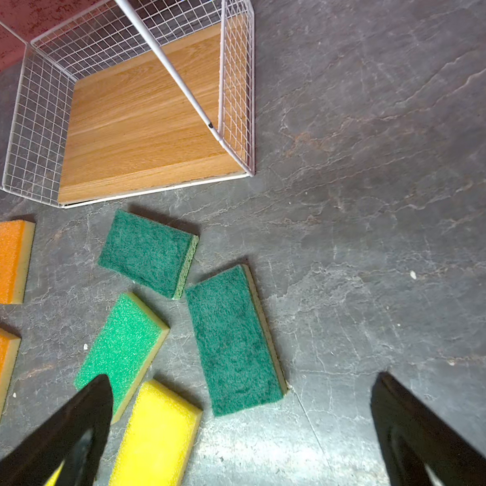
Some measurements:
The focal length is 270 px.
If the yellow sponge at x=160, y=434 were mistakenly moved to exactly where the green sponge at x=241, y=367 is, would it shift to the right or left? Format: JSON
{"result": "right"}
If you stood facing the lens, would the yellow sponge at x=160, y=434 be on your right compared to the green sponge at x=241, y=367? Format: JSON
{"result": "yes"}
